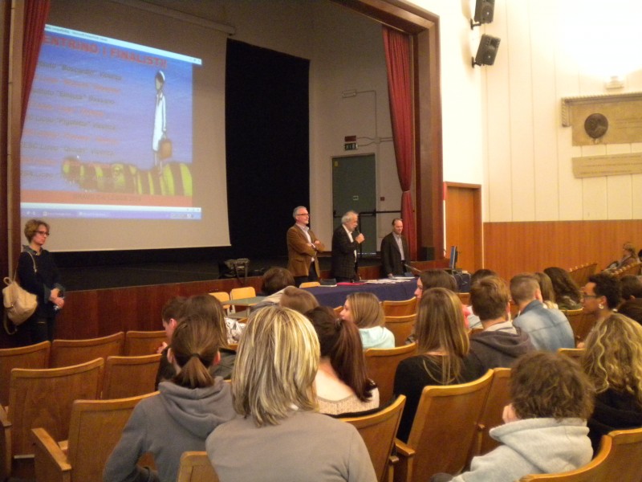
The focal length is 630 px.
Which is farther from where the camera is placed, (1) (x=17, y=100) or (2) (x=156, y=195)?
(2) (x=156, y=195)

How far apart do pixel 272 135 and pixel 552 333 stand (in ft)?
30.4

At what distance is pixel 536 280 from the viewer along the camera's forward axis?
11.1ft

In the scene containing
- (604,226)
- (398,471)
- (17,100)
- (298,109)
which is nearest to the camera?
(398,471)

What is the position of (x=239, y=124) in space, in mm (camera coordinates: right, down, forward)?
(-1459, -2077, 11242)

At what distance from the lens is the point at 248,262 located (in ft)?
23.0

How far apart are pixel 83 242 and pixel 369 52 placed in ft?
22.0

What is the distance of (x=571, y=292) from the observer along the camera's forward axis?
14.4 feet

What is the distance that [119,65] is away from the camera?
845 cm

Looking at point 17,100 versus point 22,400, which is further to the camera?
point 17,100

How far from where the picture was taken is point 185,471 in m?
1.49

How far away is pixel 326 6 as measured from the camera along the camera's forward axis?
1236cm

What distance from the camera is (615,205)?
9.83 metres

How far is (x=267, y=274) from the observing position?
4.21 metres

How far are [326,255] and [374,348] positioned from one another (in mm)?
9256

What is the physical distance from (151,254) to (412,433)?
7660mm

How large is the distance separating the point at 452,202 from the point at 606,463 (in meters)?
8.94

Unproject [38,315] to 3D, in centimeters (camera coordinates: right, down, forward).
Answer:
(-218, 57, 485)

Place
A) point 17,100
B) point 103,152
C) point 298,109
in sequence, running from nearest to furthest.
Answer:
point 17,100 → point 103,152 → point 298,109

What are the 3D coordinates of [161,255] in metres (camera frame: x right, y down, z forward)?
(-2.40, 0.21, 9.47)

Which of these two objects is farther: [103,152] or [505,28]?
[505,28]

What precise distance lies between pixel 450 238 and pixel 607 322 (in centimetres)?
822

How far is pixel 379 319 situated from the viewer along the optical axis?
315 cm
